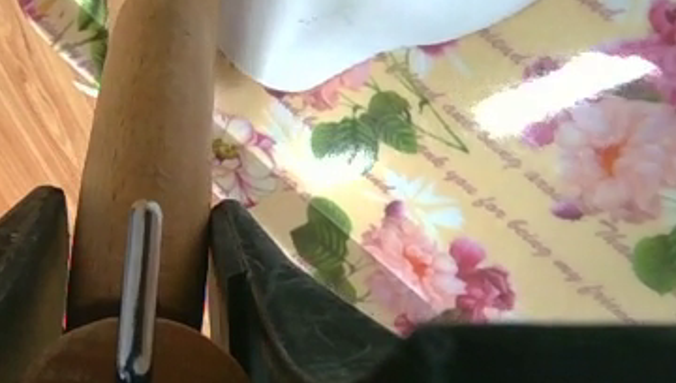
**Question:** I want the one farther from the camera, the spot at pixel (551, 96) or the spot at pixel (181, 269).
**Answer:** the spot at pixel (551, 96)

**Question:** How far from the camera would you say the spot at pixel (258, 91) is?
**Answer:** 248 millimeters

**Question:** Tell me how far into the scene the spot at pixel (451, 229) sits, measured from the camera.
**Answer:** 238 millimeters

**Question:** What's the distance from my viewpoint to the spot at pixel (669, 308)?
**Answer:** 220 millimeters

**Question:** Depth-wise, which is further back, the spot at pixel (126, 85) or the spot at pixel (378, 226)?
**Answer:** the spot at pixel (378, 226)

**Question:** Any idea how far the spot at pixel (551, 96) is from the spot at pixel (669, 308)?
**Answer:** 60 millimeters

